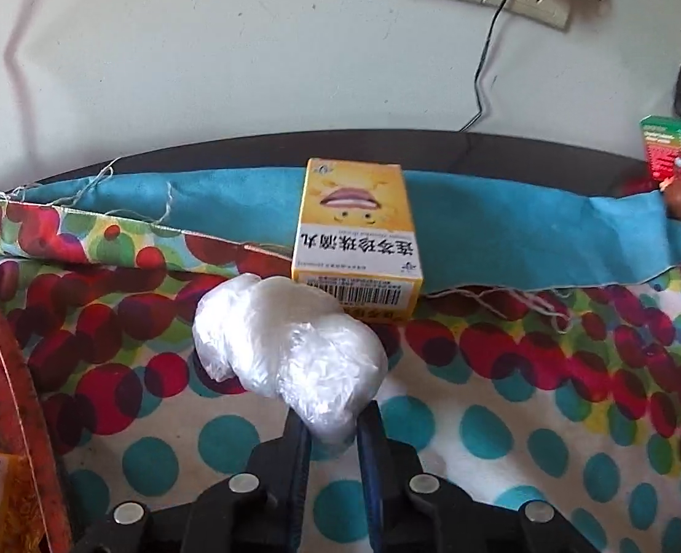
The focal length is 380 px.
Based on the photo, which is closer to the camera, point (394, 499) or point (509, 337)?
point (394, 499)

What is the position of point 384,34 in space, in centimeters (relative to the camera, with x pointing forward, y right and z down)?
(23.3, 3.2, -17.7)

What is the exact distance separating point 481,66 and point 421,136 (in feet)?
0.269

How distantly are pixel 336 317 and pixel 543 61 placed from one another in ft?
1.002

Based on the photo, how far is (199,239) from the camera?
178 mm

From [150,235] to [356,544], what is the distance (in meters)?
0.169

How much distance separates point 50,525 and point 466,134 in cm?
36.5

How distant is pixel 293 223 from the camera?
0.201 meters

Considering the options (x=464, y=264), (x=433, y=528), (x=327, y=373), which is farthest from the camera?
(x=464, y=264)

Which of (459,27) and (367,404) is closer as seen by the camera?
(367,404)

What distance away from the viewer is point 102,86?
0.211 meters

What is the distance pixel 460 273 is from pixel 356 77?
0.171 metres

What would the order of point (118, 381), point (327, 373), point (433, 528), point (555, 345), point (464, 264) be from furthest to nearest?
point (464, 264)
point (555, 345)
point (118, 381)
point (327, 373)
point (433, 528)

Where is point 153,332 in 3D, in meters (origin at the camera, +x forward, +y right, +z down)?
(0.154, -0.085, 0.024)

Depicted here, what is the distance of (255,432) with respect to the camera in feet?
0.436

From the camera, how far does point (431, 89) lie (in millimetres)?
274

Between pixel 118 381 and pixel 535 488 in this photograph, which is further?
pixel 118 381

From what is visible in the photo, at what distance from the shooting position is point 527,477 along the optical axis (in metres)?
0.121

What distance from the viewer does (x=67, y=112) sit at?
0.214 meters

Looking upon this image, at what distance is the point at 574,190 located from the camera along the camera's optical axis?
0.267 metres

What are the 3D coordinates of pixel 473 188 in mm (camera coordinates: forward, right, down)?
(232, 87, -59)

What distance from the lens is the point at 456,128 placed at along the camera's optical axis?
30.6 centimetres

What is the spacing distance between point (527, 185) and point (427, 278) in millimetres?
128
